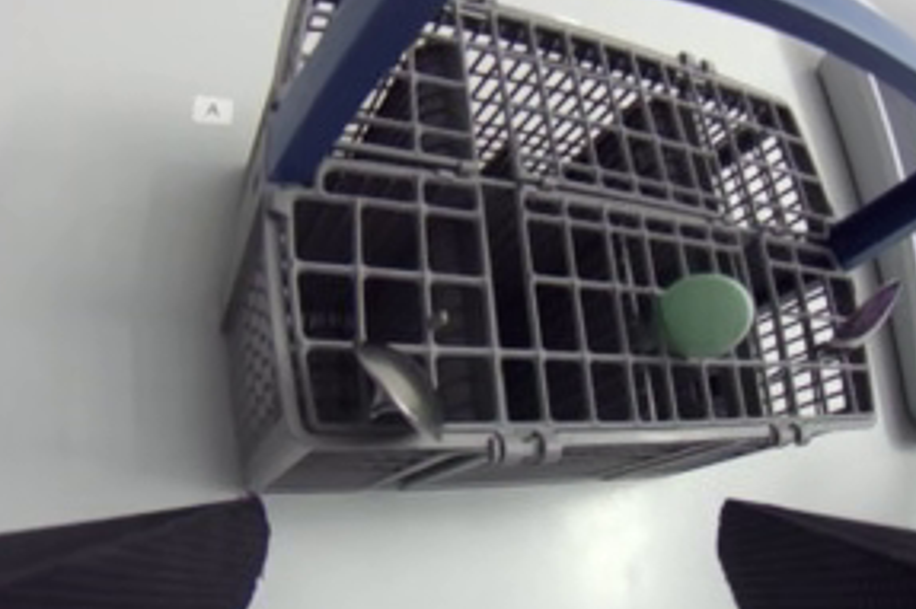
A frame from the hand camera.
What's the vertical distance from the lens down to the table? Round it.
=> The camera is 11 in above the table.
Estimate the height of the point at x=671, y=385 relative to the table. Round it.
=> The point at x=671, y=385 is 5 in above the table.
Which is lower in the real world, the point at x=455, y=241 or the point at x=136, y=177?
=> Of the point at x=455, y=241 and the point at x=136, y=177, the point at x=136, y=177 is lower.
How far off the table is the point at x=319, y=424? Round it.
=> The point at x=319, y=424 is 5 in above the table.
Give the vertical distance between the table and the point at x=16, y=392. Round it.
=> Relative to the table, the height of the point at x=16, y=392 is 0 in.
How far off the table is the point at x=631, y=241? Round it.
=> The point at x=631, y=241 is 5 in above the table.
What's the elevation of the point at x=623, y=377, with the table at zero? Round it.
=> The point at x=623, y=377 is 5 in above the table.
